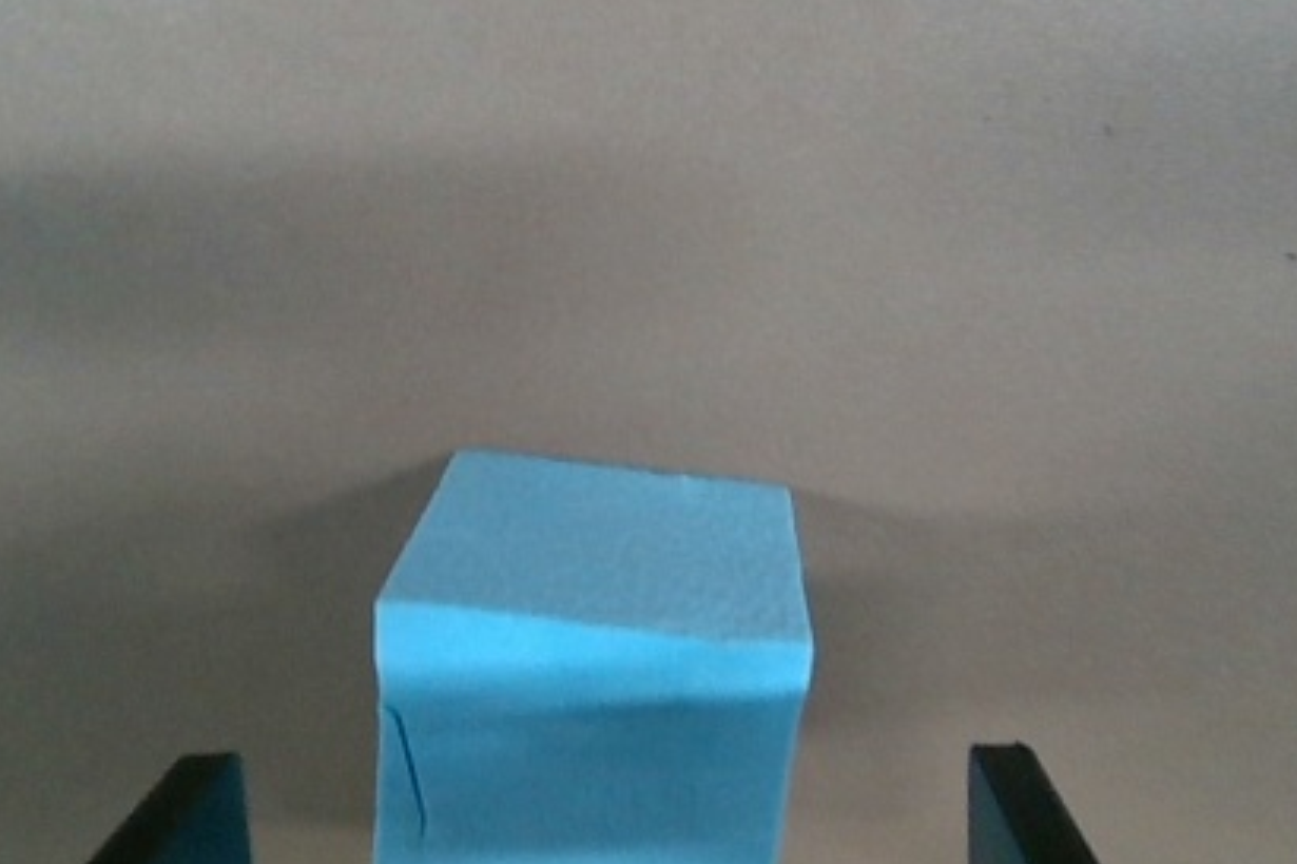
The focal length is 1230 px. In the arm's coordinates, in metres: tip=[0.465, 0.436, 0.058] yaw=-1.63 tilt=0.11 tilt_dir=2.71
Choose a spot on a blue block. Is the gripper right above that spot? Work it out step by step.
Blue block: at (589, 770)
Spot straight below the gripper: (611, 771)
Offset right in the image ≈ -0.003 m
Offset up in the image ≈ 0.000 m
Image right, in the arm's axes = (cos(yaw), sin(yaw)) = (cos(-1.63), sin(-1.63)) = (-0.059, -0.998)
Image up, in the arm's axes = (-sin(yaw), cos(yaw)) = (0.998, -0.059)
Move = offset right * image right + offset up * image up = -0.003 * (-0.059, -0.998) + 0.000 * (0.998, -0.059) = (0.000, 0.003) m
Target = tip + move = (0.465, 0.436) + (0.000, 0.003) = (0.465, 0.439) m
Distance to move = sqrt(0.000^2 + 0.003^2) = 0.003 m
Lined up (within 0.02 m)? 0.003 < 0.02, so yes
